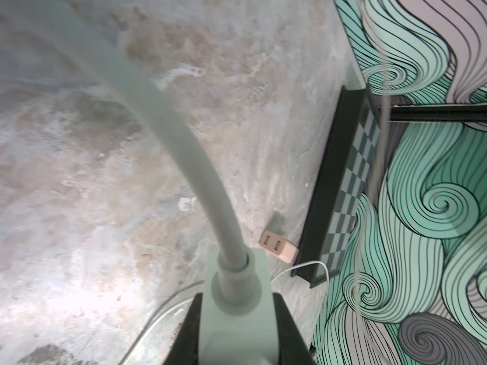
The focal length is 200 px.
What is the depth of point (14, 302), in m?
0.123
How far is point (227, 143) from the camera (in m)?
0.214
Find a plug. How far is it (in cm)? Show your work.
Pixel: (273, 242)
Edges: (261, 235), (296, 256)
Apparent size = √((296 − 261)² + (256 − 235)²) = 41 px
True size ≈ 5.6 cm
Depth = focal length × true size / apparent size = 200 × 5.6 / 41 = 27.3 cm
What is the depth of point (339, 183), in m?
0.366
